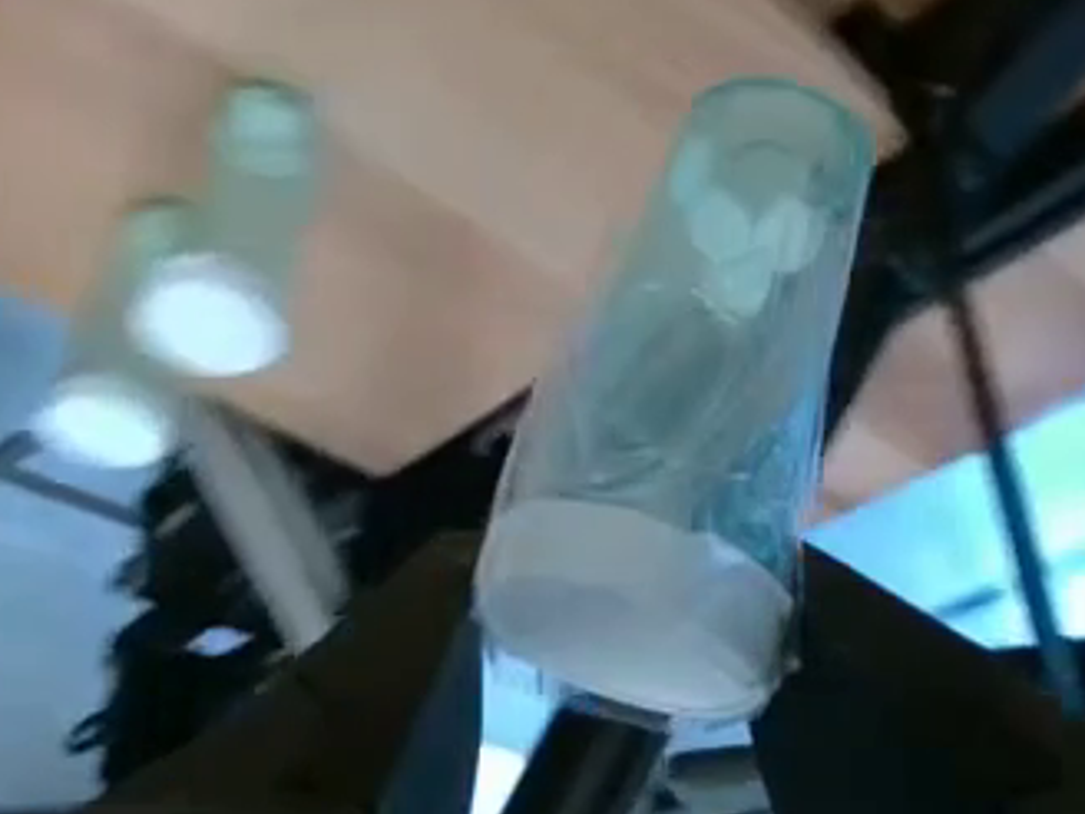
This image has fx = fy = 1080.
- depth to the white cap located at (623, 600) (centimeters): 8.6
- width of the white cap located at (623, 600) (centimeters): 2.6
